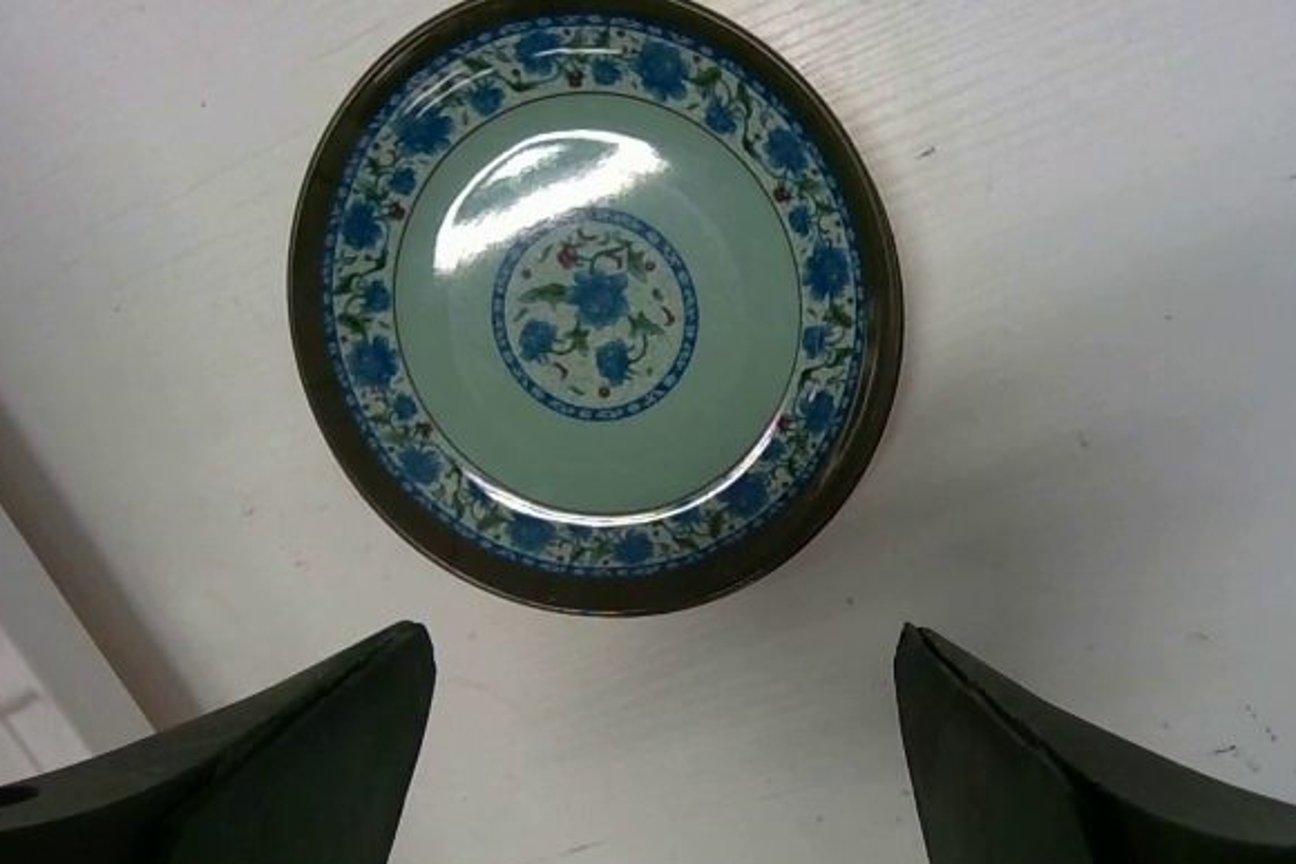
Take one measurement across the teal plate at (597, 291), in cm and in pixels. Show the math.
Actual size ≈ 15.1 cm
Opposite edges: (291, 306), (901, 306)
Size in pixels = 901 - 291 = 610 px
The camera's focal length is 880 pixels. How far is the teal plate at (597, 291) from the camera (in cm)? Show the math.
Distance from the camera = focal length × actual size / size in pixels = 880 × 15.1 / 610 = 21.8 cm
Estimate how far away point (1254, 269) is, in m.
0.21
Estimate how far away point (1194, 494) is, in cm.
23.0
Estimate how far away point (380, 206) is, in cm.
21.7
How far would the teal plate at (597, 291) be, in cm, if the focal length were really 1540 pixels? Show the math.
Distance from the camera = focal length × actual size / size in pixels = 1540 × 15.1 / 610 = 38.1 cm
